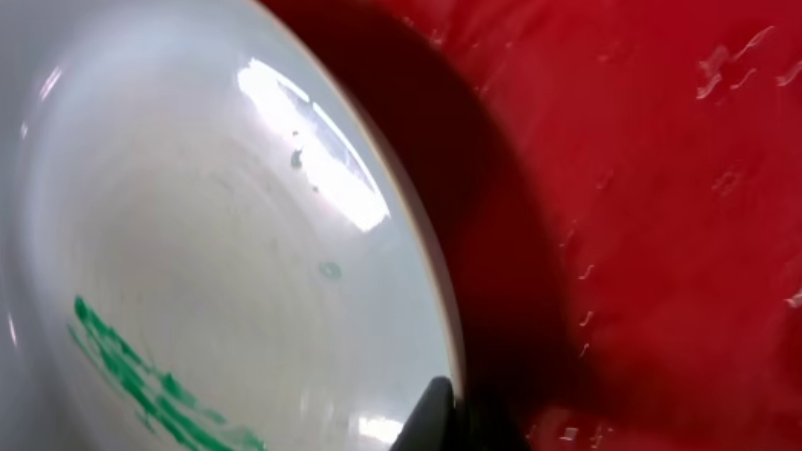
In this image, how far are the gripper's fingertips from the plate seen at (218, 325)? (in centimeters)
About 6.9 cm.
